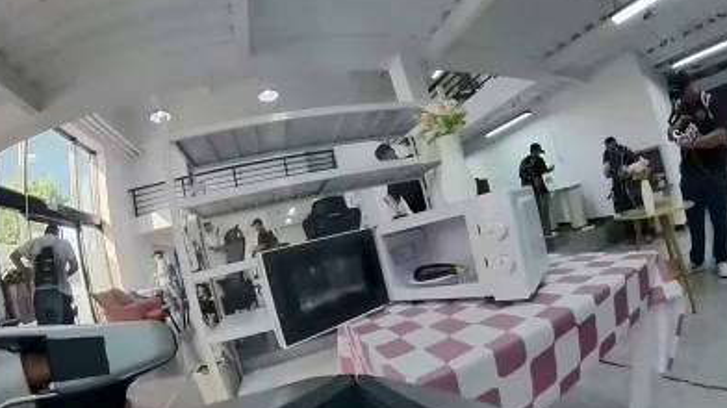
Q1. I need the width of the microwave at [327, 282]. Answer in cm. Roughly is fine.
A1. Just about 24 centimeters.

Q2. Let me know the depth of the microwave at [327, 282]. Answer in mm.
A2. Approximately 742 millimeters.

